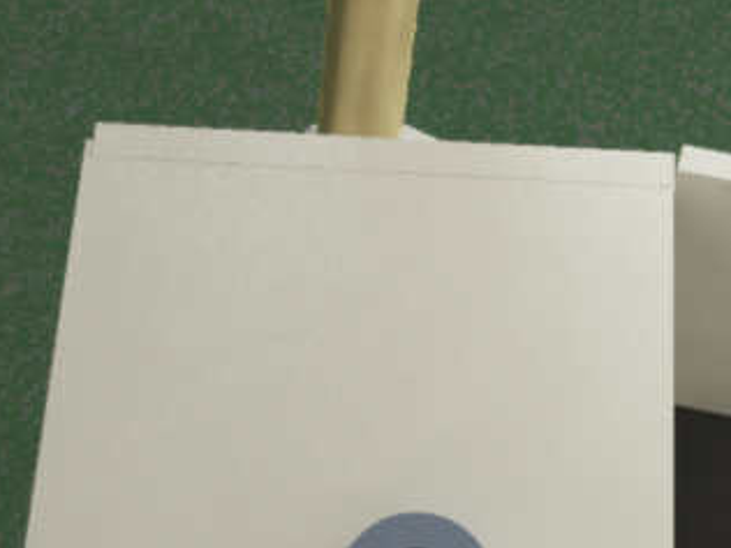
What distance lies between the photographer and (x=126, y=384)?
872 millimetres

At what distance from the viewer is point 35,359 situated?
6.346 feet

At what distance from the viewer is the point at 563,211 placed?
0.904 meters

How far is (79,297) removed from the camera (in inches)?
35.03

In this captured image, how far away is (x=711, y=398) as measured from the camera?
3.689 feet

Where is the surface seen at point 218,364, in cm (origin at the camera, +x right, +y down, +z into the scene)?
(-6.1, 3.8, 87.5)

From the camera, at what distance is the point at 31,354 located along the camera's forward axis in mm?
1936

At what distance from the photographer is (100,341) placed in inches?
34.68

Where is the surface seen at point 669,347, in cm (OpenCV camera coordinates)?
(12.9, 3.1, 87.5)

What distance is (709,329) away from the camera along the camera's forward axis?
3.437 feet

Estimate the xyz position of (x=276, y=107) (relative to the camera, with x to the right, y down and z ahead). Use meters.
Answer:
(-0.087, -0.163, 2.045)

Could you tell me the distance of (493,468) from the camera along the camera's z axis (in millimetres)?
853
